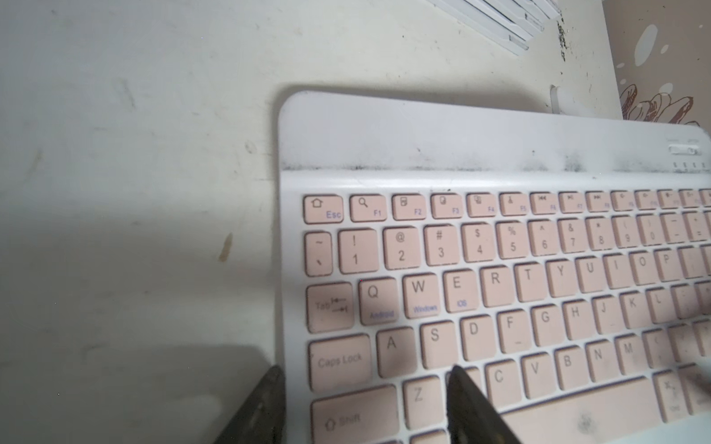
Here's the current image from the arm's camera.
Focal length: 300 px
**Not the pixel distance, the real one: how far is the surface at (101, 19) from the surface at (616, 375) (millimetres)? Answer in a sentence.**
The surface at (616, 375) lies at a distance from the surface at (101, 19) of about 220 mm.

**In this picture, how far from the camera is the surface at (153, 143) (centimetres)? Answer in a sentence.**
The range from the camera to the surface at (153, 143) is 8.2 cm.

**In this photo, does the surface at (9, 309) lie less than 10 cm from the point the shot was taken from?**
yes

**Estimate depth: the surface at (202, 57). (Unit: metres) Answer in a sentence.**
The depth of the surface at (202, 57) is 0.093 m.

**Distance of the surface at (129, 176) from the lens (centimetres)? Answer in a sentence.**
The distance between the lens and the surface at (129, 176) is 7.8 cm.

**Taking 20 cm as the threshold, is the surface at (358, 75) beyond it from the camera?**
no

